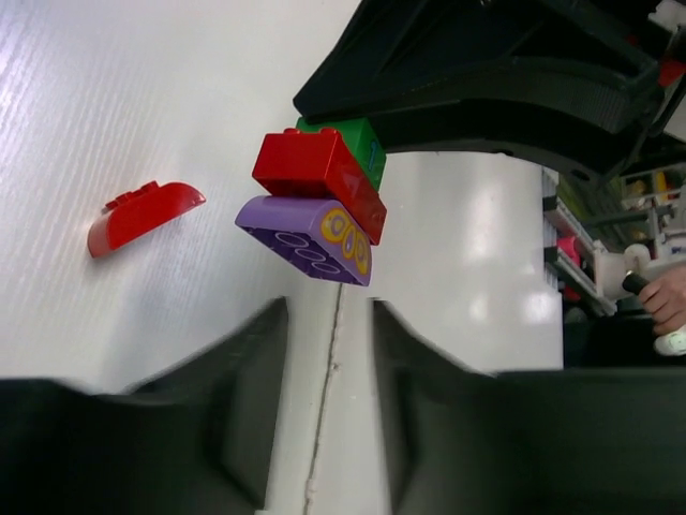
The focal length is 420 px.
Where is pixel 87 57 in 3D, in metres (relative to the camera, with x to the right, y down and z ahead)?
(-0.152, -0.117, 0.243)

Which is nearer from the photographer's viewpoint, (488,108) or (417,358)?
(417,358)

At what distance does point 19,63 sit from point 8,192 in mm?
70

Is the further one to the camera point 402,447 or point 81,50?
point 81,50

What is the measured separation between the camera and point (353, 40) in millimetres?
165

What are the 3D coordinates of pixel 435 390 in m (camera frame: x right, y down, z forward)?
(0.015, 0.023, 0.072)

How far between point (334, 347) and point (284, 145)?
0.768 feet

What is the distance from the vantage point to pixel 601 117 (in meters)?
0.12

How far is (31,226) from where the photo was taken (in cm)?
21.4

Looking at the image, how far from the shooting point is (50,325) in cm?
21.4

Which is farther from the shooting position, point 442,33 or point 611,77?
point 442,33

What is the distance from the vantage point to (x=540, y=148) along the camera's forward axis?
165 mm

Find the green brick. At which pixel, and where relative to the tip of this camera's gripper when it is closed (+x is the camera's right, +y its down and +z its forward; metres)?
(367, 149), offset (0.015, -0.063, 0.024)

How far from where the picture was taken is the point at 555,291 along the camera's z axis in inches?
31.72

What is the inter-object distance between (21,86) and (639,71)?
0.27 metres

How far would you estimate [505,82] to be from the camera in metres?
0.13

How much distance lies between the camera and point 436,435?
48 millimetres

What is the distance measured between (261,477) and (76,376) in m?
0.17
